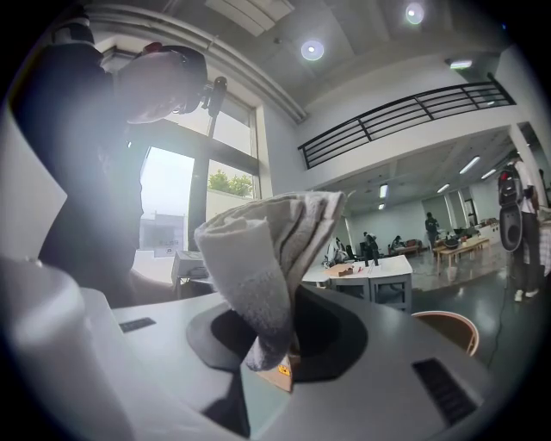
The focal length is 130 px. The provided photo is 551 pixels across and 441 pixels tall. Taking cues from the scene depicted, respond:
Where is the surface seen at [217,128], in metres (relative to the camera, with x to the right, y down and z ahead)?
(-1.101, -1.652, 1.922)

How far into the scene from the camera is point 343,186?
366.6 centimetres

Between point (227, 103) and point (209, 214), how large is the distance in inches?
106.16

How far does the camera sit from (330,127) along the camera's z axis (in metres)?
2.898

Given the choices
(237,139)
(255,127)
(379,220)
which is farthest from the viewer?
(379,220)

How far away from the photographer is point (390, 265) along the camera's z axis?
1125 mm

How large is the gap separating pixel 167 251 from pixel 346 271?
1.836 m

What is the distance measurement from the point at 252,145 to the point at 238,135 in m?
0.373

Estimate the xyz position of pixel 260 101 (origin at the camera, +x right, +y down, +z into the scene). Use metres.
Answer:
(-0.458, -3.029, 2.587)

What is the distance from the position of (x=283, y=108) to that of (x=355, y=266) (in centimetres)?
430.5

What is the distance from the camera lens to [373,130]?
2.156m

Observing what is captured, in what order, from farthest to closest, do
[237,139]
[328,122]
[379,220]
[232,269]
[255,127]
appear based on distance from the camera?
[379,220], [328,122], [255,127], [237,139], [232,269]

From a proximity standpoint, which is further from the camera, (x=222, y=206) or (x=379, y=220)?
(x=379, y=220)

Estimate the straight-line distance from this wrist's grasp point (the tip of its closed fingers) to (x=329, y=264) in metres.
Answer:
1.954

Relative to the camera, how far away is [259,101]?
101.99 inches

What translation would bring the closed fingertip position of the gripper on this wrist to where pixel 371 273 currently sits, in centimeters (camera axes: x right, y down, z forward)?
(94.9, 48.7, 98.5)

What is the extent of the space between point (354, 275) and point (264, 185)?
1.836m

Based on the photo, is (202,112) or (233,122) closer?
(202,112)

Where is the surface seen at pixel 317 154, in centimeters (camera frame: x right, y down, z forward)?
(101.1, -171.0, 308.5)

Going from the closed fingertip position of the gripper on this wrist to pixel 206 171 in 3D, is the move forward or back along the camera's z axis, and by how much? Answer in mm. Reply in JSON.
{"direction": "forward", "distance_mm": 1414}

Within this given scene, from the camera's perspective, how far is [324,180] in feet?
8.953

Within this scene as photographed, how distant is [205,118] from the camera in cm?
171.5

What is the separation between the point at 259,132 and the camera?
2.466 metres

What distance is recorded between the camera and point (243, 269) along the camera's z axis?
6.8 cm

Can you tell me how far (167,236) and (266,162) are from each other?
1.879 m

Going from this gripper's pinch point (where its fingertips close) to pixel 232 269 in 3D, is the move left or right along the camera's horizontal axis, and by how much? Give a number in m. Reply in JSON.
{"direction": "left", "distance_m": 0.018}

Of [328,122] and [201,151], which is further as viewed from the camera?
[328,122]
